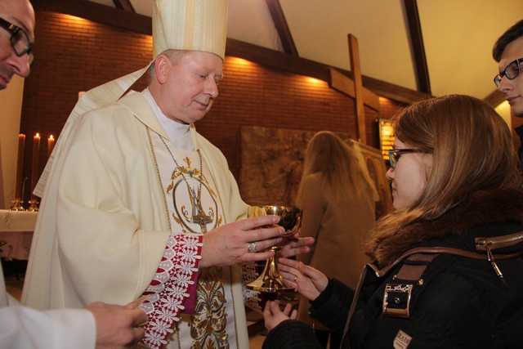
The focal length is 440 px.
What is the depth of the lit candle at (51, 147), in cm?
393.4
